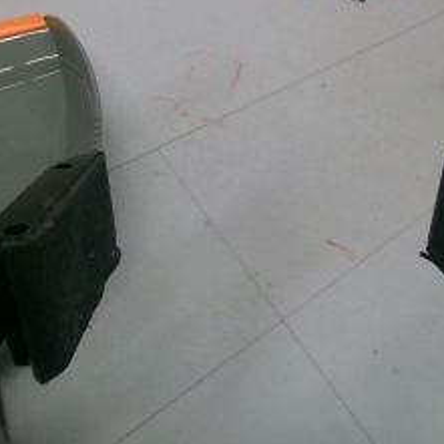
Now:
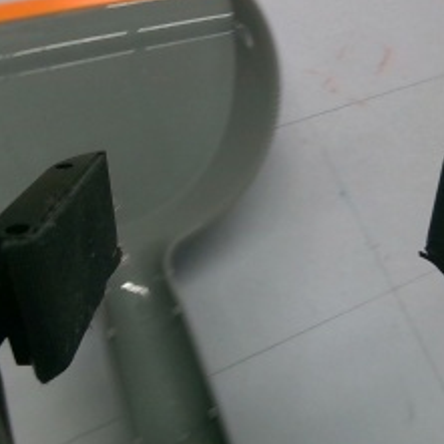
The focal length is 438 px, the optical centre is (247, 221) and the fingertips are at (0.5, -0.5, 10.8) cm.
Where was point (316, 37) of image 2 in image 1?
[158, 63]
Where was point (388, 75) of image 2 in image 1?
[243, 88]
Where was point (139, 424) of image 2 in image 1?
out of view
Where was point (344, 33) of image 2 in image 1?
[189, 54]
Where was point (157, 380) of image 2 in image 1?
out of view
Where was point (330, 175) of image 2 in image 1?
[192, 206]
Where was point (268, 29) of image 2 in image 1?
[88, 65]
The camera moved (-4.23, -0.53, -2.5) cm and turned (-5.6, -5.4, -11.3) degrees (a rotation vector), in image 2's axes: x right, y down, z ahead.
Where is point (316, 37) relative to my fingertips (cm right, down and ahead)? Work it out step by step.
In image 1: (158, 63)
Lens distortion: small
With the camera's turn undone = (158, 63) rotated by (5.6, 5.4, 11.3) degrees = (235, 4)
Parallax in x = 235 - 316 = -81 px
Pixels from centre = 235 - 247 = -12 px
Depth = (focal length * move right - pixels from centre * move ahead) / parallax = (438 * (-4.23) - (-12) * (-2.5)) / (-81) = (-1852.74 - 30) / (-81) = -1882.74 / (-81) = 23.2 cm
Right of the camera = (x - centre x) * depth / focal length = (316 - 247) * 23.2 / 438 = 3.7 cm
Down from the camera = (y - centre y) * depth / focal length = (37 - 221) * 23.2 / 438 = -9.7 cm
Offset = (right, down, depth) - fingertips = (3.7, -9.7, 23.2) - (0.5, -0.5, 10.8) = (3.2, -9.2, 12.4) cm
Between the fingers? no
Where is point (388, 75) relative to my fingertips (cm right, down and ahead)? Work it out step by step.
In image 1: (243, 88)
Lens distortion: small
With the camera's turn undone = (243, 88) rotated by (5.6, 5.4, 11.3) degrees = (316, 45)
Parallax in x = 316 - 388 = -72 px
Pixels from centre = 316 - 247 = 69 px
Depth = (focal length * move right - pixels from centre * move ahead) / parallax = (438 * (-4.23) - 69 * (-2.5)) / (-72) = (-1852.74 - (-172.5)) / (-72) = -1680.24 / (-72) = 23.3 cm
Right of the camera = (x - centre x) * depth / focal length = (388 - 247) * 23.3 / 438 = 7.5 cm
Down from the camera = (y - centre y) * depth / focal length = (75 - 221) * 23.3 / 438 = -7.8 cm
Offset = (right, down, depth) - fingertips = (7.5, -7.8, 23.3) - (0.5, -0.5, 10.8) = (7.0, -7.3, 12.5) cm
Between the fingers? no
